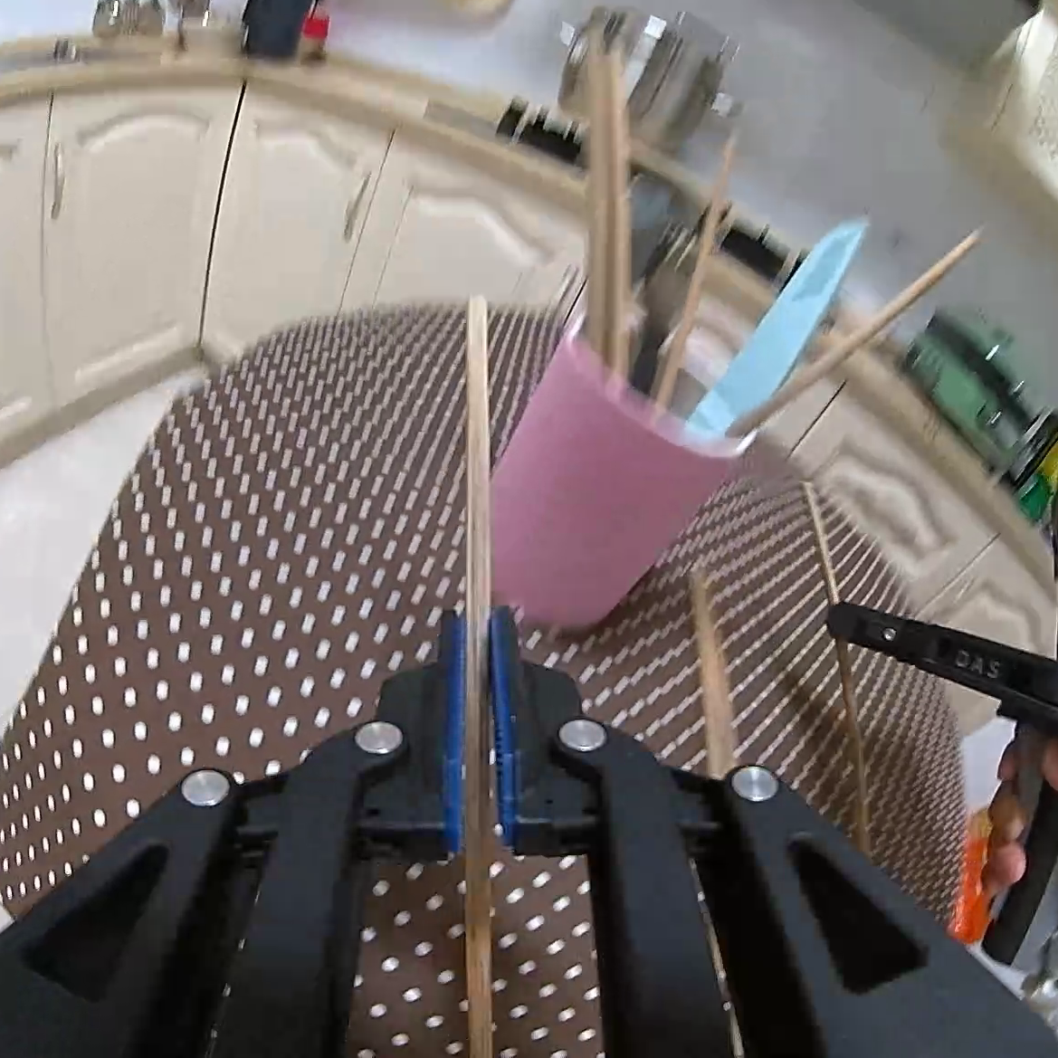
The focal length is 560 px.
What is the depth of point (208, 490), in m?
0.225
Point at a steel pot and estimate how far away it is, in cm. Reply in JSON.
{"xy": [674, 62], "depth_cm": 72.3}
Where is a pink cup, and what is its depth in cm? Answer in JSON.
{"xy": [599, 480], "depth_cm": 19.4}
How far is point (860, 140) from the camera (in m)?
0.842
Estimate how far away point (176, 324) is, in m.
1.173
